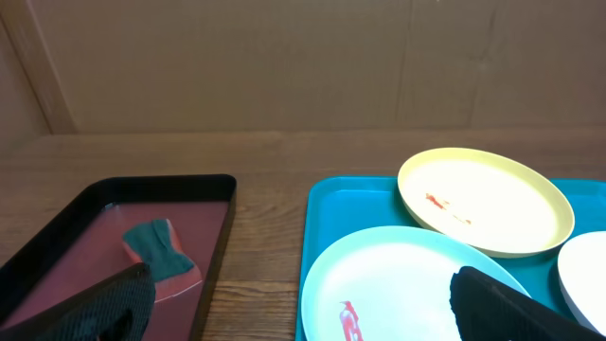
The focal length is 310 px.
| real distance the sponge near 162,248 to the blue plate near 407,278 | 23.5 centimetres |
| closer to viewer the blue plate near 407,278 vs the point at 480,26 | The blue plate near 407,278 |
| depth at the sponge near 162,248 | 29.4 centimetres |
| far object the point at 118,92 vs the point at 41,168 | The point at 118,92 |
